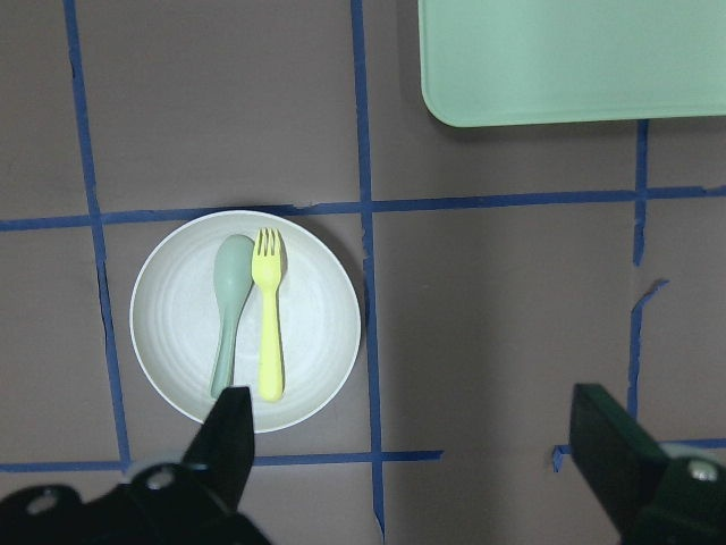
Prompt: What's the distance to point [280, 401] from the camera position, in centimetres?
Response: 48.3 centimetres

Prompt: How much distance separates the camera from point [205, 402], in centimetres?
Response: 48.1 centimetres

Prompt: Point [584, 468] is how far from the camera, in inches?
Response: 5.4 inches

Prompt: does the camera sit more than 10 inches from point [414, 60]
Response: yes

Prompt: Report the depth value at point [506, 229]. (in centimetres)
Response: 46.4 centimetres

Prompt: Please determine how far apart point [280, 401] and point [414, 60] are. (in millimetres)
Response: 319 millimetres

